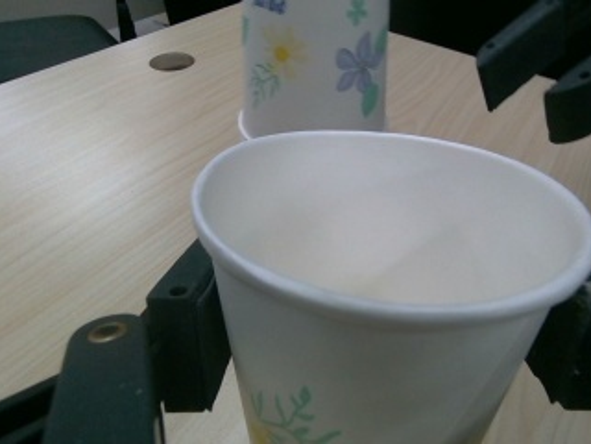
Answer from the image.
Input: Which of point (65, 95) and point (401, 248) is at the front, depth-wise?
Output: point (401, 248)
Input: distance from camera to point (135, 113)? Use cm. Just the number.
Output: 38.7
Input: Depth estimate for point (353, 187), please. Use cm. Just the number.
Output: 9.1
Input: how far between point (106, 374) and point (181, 106)
Use cm. Just the number.
Output: 37.3
Input: Is point (180, 19) less than 70 centimeters from the camera?
Output: no
